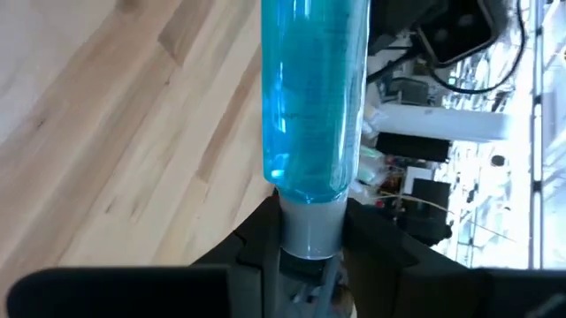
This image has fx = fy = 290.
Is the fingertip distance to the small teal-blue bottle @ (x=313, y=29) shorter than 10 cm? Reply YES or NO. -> YES
